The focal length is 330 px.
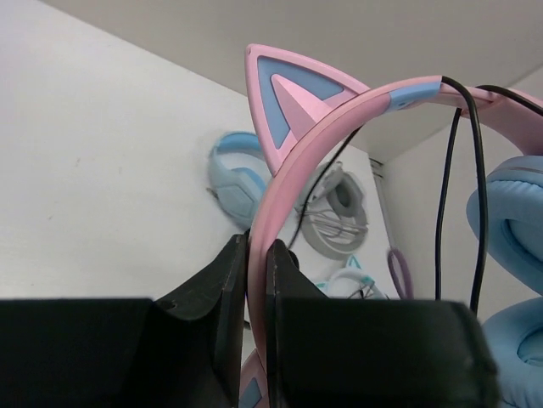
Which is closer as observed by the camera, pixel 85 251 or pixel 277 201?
pixel 277 201

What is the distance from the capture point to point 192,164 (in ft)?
2.156

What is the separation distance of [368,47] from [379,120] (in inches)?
10.25

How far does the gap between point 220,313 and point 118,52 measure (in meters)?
0.745

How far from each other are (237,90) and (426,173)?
0.619 meters

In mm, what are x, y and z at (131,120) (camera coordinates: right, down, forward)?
(-261, -161, 616)

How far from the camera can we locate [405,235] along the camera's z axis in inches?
40.26

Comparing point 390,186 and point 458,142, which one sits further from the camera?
point 390,186

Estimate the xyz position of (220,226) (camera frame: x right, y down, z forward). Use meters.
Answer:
(-0.097, 0.037, 0.634)

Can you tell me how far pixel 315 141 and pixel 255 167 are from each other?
63.0cm

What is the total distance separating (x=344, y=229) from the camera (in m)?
0.836

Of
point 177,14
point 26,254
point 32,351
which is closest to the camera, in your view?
point 32,351

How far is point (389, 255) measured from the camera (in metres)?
0.923

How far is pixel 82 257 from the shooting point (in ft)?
1.557

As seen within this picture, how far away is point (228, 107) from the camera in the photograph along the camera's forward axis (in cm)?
78.7

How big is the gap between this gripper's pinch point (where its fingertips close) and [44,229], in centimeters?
44.1

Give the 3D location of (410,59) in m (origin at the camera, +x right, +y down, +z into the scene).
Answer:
(0.322, -0.341, 0.767)

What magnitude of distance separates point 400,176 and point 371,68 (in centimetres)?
42.5

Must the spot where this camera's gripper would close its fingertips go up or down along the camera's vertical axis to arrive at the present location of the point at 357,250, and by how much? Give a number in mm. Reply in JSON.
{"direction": "down", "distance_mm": 84}

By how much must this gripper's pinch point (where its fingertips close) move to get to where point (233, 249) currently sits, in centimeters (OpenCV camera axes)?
(-0.8, -0.1, -2.5)

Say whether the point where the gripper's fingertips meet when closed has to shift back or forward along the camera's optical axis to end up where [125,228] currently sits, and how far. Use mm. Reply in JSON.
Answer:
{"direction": "forward", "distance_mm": 379}

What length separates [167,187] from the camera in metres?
0.603

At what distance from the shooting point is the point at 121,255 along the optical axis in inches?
19.98

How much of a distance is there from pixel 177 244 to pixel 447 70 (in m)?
0.744

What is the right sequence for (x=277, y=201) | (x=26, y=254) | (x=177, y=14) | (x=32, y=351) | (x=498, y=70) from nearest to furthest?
1. (x=32, y=351)
2. (x=277, y=201)
3. (x=26, y=254)
4. (x=177, y=14)
5. (x=498, y=70)

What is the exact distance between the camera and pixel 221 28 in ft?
2.220

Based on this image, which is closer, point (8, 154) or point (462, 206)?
point (8, 154)
